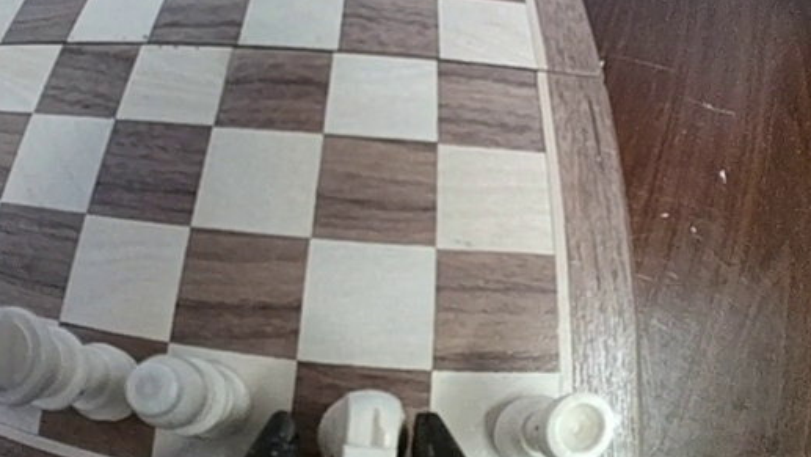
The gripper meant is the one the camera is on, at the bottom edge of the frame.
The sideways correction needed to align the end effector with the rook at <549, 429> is 1.3 inches to the right.
